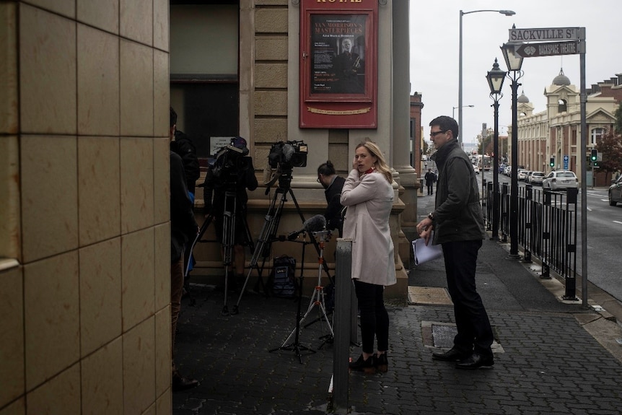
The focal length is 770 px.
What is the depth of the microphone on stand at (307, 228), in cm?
683.2
